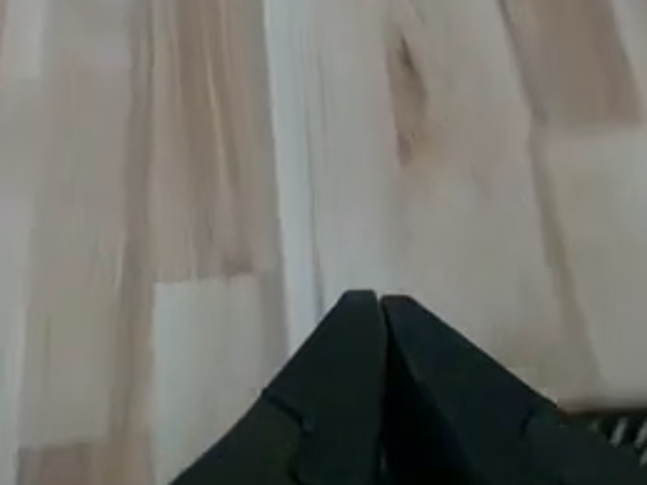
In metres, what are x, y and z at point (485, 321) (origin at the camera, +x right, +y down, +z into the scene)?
(0.053, 0.026, 0.270)

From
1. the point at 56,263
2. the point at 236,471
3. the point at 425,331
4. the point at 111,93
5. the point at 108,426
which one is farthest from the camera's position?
the point at 111,93

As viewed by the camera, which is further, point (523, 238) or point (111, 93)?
point (111, 93)

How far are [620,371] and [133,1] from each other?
22.9 centimetres

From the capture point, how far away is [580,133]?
0.295m

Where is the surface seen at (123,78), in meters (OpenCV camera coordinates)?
(-0.077, -0.063, 0.309)

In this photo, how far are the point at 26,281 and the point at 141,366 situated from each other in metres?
0.053

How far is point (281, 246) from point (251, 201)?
0.067 ft

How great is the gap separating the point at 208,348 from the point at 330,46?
126mm

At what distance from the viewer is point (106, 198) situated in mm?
290

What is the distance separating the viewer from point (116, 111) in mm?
304

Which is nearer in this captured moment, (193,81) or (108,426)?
(108,426)

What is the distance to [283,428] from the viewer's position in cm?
7.0

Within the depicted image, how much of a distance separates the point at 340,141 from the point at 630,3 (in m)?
0.129

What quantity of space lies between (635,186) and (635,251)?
2.5 cm

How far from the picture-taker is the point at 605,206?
0.284m

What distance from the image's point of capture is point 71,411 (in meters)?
0.263

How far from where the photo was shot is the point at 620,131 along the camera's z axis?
29.4 centimetres

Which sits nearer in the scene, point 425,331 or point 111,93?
point 425,331

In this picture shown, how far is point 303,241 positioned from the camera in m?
0.282

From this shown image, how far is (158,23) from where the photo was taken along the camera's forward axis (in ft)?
1.045

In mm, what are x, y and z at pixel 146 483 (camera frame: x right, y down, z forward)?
(-55, 75, 254)

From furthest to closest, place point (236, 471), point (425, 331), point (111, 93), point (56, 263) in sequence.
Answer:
point (111, 93), point (56, 263), point (425, 331), point (236, 471)
